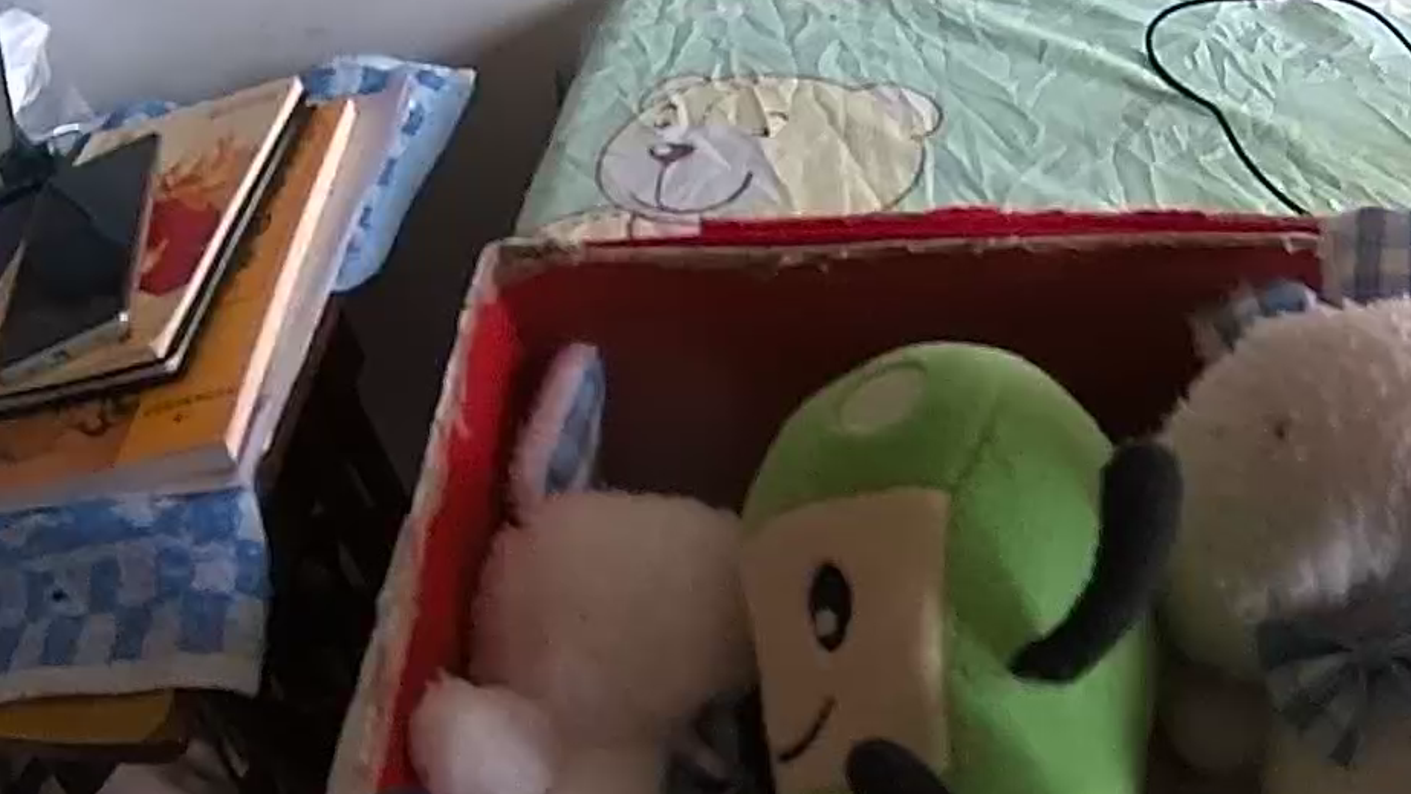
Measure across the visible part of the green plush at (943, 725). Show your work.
Real size ~ 6.2 cm
Edge pixels: (769, 749), (1151, 698)
Size in pixels = sqrt((1151 - 769)**2 + (749 - 698)**2) = 385 px
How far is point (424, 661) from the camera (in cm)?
19.3
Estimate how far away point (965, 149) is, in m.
0.48
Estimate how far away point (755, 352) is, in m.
0.27
